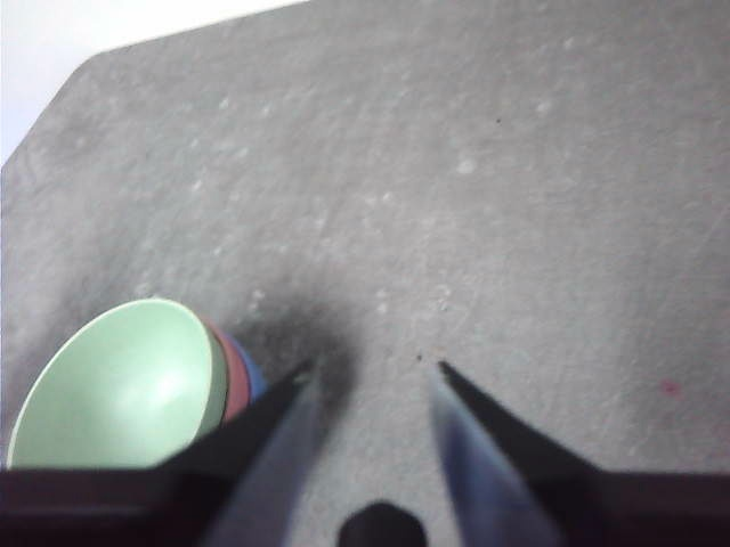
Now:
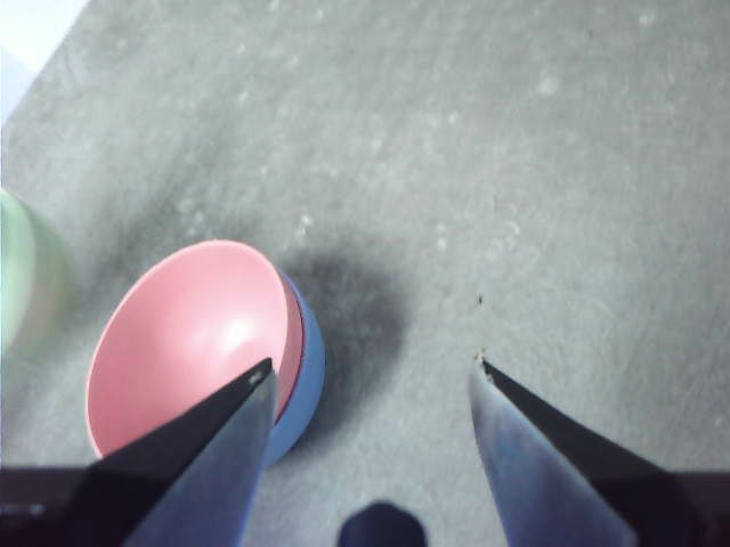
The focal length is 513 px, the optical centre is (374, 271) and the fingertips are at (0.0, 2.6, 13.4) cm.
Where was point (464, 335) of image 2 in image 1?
[407, 391]
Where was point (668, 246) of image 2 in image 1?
[577, 299]
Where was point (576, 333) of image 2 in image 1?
[504, 381]
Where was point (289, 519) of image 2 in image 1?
out of view
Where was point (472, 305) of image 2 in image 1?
[412, 363]
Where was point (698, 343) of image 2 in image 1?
[609, 382]
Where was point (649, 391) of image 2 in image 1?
[570, 429]
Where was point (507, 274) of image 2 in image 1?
[441, 331]
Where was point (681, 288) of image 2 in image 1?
[590, 335]
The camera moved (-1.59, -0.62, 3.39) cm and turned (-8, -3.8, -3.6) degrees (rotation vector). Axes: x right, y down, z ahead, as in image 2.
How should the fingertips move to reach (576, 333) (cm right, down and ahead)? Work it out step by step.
Same point in image 1: (504, 381)
Lens distortion: small
With the camera's turn undone = (504, 381) rotated by (8, 3.8, 3.6) degrees = (533, 318)
Disparity in x = 533 - 576 = -43 px
Pixels from centre = 533 - 374 = 159 px
Depth = (focal length · move right - pixels from centre · move ahead) / disparity = (513 · (-1.59) - 159 · 3.39) / (-43) = (-815.67 - 539.01) / (-43) = -1354.68 / (-43) = 31.5 cm
Right of the camera = (x - centre x) · depth / focal length = (576 - 374) · 31.5 / 513 = 12.4 cm
Down from the camera = (y - centre y) · depth / focal length = (333 - 271) · 31.5 / 513 = 3.8 cm
Offset = (right, down, depth) - fingertips = (12.4, 3.8, 31.5) - (0.0, 2.6, 13.4) = (12.4, 1.2, 18.1) cm
Between the fingers? no
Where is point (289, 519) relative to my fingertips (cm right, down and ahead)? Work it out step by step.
Same point in image 1: out of view, so can't triangulate
Depth by eye ≈ 33.3 cm
Right of the camera = (x - centre x) · depth / focal length = (289 - 374) · 33.3 / 513 = -5.5 cm
Down from the camera = (y - centre y) · depth / focal length = (519 - 271) · 33.3 / 513 = 16.1 cm
Offset = (right, down, depth) - fingertips = (-5.5, 16.1, 33.3) - (0.0, 2.6, 13.4) = (-5.5, 13.5, 19.9) cm
Between the fingers? no
